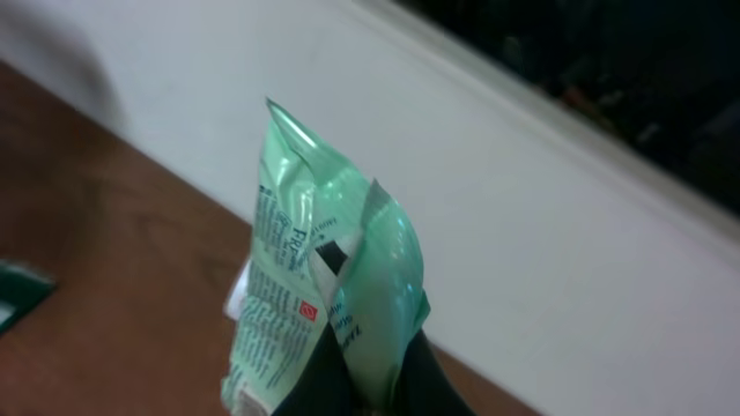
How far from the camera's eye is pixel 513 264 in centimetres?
48.3

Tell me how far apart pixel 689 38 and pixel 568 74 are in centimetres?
13.1

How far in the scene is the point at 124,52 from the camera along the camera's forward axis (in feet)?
1.73

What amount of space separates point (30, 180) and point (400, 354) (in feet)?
2.01

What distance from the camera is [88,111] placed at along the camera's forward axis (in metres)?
0.61

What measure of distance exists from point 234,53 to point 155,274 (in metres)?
0.30

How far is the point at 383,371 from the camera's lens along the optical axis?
7.3 centimetres

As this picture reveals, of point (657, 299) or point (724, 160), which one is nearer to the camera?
point (724, 160)

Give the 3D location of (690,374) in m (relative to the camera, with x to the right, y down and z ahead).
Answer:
(0.415, 0.216, 0.476)

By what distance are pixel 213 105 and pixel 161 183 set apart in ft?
0.53

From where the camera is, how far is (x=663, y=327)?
457mm

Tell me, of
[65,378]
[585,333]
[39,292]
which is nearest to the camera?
[65,378]

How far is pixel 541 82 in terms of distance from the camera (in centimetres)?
42.5

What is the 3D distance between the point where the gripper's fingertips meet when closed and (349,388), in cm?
2.6

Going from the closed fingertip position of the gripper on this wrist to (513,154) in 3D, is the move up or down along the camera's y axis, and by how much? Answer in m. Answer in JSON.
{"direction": "up", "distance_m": 0.093}

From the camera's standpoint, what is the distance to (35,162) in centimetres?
50.8

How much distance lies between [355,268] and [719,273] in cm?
51.2

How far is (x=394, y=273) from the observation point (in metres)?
0.08

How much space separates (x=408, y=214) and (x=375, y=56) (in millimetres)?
200

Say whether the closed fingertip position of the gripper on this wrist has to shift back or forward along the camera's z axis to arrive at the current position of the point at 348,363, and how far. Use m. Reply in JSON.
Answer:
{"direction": "back", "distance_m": 0.021}

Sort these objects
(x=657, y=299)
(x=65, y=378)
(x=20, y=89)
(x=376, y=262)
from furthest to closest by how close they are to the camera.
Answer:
(x=20, y=89) > (x=657, y=299) > (x=65, y=378) > (x=376, y=262)

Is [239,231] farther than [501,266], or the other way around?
[239,231]

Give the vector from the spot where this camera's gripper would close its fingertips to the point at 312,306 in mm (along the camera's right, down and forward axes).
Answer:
(-14, -9, 4)

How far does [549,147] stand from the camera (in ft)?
1.32

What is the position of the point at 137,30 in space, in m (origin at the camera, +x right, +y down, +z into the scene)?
(-0.310, -0.237, 0.501)

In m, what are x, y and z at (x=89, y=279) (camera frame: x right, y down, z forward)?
(-0.325, 0.085, 0.436)

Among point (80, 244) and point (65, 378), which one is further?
point (80, 244)
